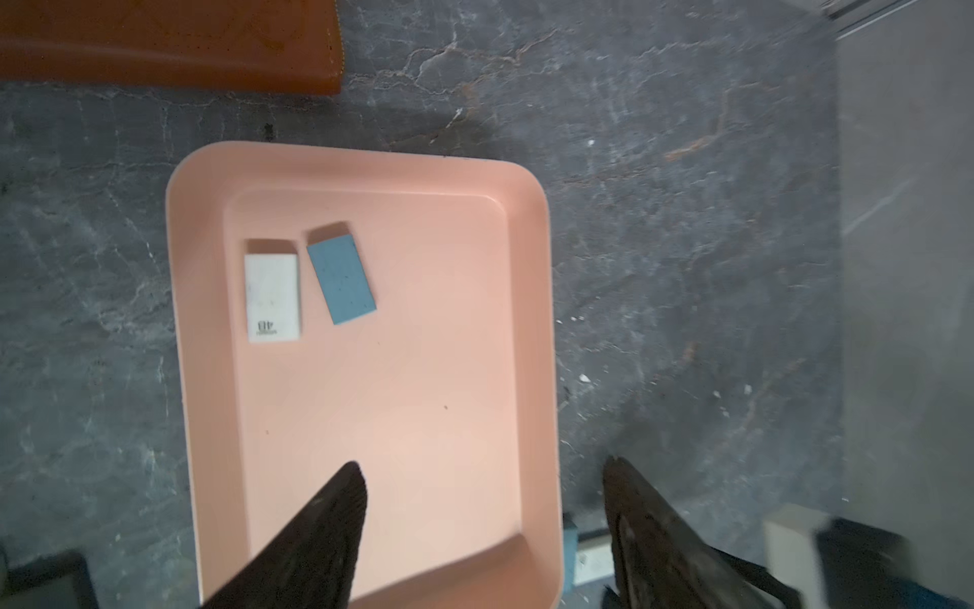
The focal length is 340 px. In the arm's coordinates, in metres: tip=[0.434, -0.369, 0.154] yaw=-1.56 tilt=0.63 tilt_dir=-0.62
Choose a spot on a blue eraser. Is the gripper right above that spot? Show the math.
Blue eraser: pixel (336, 263)
Where the gripper would land: (405, 383)
Gap right in the picture ≈ -0.040 m
Gap up in the picture ≈ 0.067 m
Picture right, in the arm's axes = (cos(yaw), sin(yaw)) = (cos(-1.56), sin(-1.56)) = (0.011, -1.000)
Picture up, in the arm's axes = (-sin(yaw), cos(yaw)) = (1.000, 0.011)
Move = gap right × picture right + gap up × picture up = -0.040 × (0.011, -1.000) + 0.067 × (1.000, 0.011) = (0.067, 0.041) m
Target = tip + move = (0.434, -0.369) + (0.067, 0.041) = (0.501, -0.328) m
Length of the move = √(0.067² + 0.041²) = 0.079 m
Lined up (within 0.02 m)? 0.079 ≥ 0.02, so no
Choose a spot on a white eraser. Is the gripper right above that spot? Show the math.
White eraser: pixel (269, 269)
Where the gripper would land: (405, 383)
Gap right in the picture ≈ -0.072 m
Gap up in the picture ≈ 0.064 m
Picture right, in the arm's axes = (cos(yaw), sin(yaw)) = (cos(-1.56), sin(-1.56)) = (0.011, -1.000)
Picture up, in the arm's axes = (-sin(yaw), cos(yaw)) = (1.000, 0.011)
Move = gap right × picture right + gap up × picture up = -0.072 × (0.011, -1.000) + 0.064 × (1.000, 0.011) = (0.063, 0.073) m
Target = tip + move = (0.434, -0.369) + (0.063, 0.073) = (0.497, -0.296) m
Length of the move = √(0.063² + 0.073²) = 0.096 m
Lined up (within 0.02 m)? 0.096 ≥ 0.02, so no
